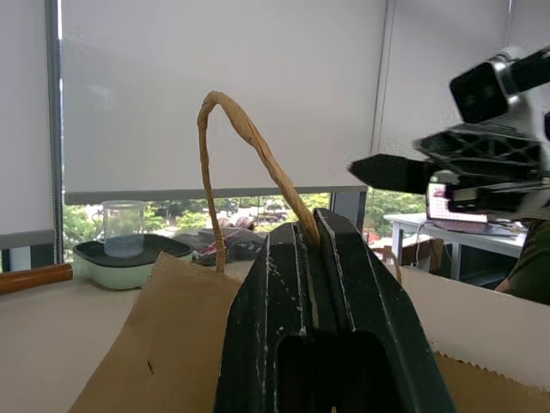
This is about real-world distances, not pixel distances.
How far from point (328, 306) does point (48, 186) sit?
79.8 centimetres

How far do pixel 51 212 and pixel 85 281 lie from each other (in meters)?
0.248

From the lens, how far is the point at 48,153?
2.250 feet

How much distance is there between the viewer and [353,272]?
2.55 inches

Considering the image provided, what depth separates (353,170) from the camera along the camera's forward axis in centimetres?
22.7

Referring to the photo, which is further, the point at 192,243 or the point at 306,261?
the point at 192,243

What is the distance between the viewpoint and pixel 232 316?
0.063 meters

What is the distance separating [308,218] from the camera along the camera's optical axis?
0.263 feet

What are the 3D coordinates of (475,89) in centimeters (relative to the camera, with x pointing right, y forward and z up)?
(13.9, 23.3, 8.1)

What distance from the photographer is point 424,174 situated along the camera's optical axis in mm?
208

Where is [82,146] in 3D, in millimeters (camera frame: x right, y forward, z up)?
(-431, 739, 130)

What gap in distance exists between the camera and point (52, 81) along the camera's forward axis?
0.669 m

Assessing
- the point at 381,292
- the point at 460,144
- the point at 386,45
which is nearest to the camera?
the point at 381,292

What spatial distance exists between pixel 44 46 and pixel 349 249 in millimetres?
814

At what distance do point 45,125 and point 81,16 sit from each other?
0.240 metres

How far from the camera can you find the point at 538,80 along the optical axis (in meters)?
0.205

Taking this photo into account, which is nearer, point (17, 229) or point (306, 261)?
point (306, 261)

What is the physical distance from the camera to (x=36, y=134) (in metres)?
0.665

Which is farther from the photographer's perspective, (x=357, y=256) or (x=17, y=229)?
(x=17, y=229)

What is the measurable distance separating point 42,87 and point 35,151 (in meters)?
0.127

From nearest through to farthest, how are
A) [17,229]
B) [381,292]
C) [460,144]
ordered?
[381,292] → [460,144] → [17,229]

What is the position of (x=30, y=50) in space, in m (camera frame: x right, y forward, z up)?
(-0.472, 0.637, 0.297)

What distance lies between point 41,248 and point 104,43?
47.0 cm
